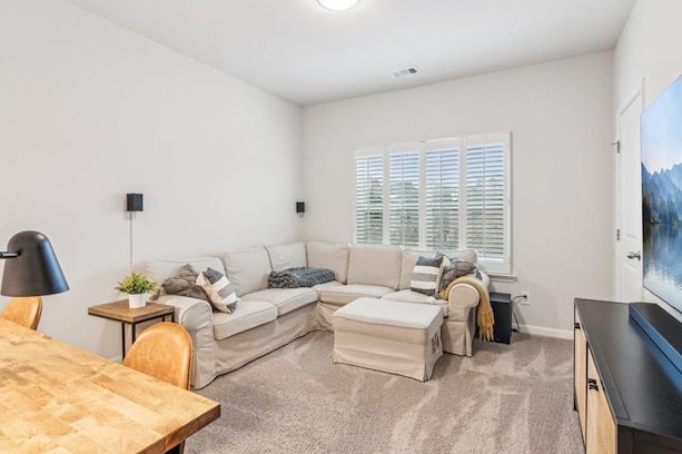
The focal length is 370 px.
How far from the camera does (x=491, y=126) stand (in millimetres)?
4083

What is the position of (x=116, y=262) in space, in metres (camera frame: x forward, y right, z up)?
(3.03, -1.84, -0.29)

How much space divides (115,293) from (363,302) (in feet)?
6.89

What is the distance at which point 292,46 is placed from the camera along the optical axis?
3.39 m

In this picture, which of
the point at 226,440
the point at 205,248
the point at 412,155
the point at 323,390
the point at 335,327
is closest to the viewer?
the point at 226,440

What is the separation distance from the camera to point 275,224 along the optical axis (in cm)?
485

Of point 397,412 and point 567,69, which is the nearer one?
point 397,412

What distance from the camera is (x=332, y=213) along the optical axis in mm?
5131

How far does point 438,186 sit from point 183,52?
119 inches

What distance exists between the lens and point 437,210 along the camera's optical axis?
439 centimetres

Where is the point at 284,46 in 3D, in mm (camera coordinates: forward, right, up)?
(3392, -520, 1654)

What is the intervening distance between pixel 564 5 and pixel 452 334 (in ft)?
9.00

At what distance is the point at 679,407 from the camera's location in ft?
3.59

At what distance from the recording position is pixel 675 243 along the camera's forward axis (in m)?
1.55

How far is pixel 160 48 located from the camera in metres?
3.37

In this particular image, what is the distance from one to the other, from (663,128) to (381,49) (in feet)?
7.86

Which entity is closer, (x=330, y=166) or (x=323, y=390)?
(x=323, y=390)

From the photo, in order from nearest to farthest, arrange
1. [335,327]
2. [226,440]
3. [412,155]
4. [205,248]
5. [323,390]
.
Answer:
[226,440] < [323,390] < [335,327] < [205,248] < [412,155]

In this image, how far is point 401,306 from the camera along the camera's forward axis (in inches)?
130

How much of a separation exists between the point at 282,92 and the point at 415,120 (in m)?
1.71

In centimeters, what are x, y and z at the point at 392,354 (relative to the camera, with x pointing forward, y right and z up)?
(296, 41, -101)

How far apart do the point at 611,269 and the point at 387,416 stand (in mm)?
2711

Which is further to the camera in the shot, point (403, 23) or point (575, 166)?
point (575, 166)
